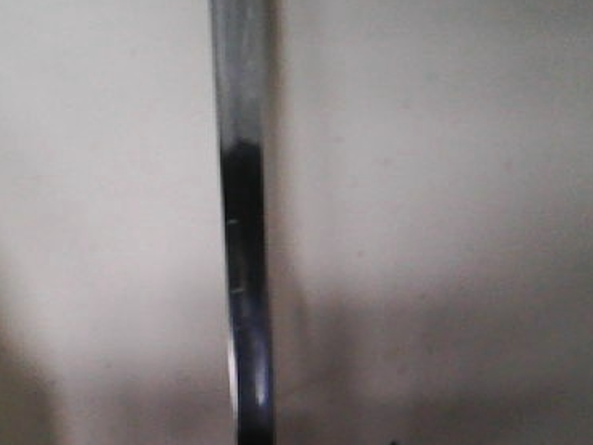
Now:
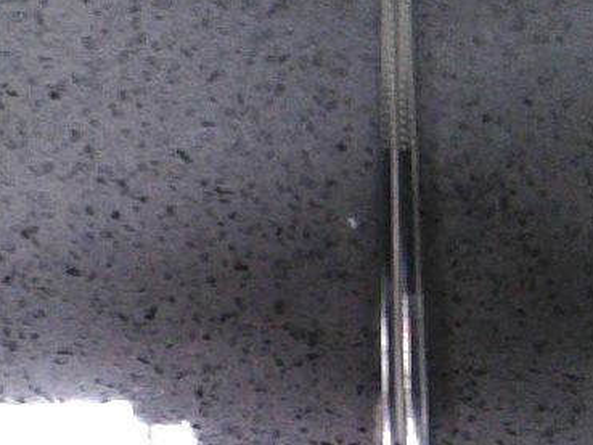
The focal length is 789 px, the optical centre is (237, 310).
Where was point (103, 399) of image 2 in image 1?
out of view
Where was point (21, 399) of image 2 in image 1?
out of view
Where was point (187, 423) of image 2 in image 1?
out of view
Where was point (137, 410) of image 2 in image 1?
out of view
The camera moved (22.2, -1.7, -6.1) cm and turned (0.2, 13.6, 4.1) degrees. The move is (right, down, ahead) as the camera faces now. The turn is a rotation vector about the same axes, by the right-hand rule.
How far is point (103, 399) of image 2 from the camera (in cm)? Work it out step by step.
Match in image 1: out of view, so can't triangulate
Depth ≈ 19.7 cm
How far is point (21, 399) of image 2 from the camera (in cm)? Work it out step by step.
Match in image 1: out of view, so can't triangulate
Depth ≈ 19.7 cm
